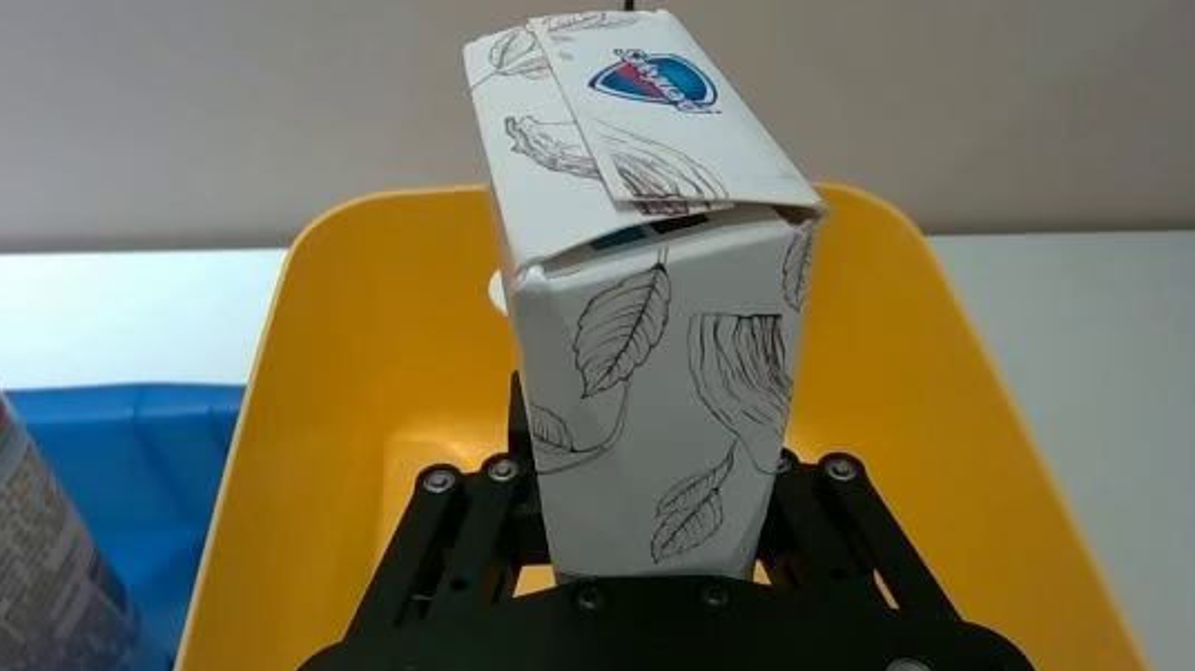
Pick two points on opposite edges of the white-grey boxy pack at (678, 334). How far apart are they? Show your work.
True span ≈ 8.6 cm
Edges: (623, 12), (719, 570)
Span in pixels = √((719 − 623)² + (570 − 12)²) = 566 px
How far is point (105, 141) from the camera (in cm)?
39.9
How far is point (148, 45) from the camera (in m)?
0.368
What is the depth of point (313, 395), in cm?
27.3
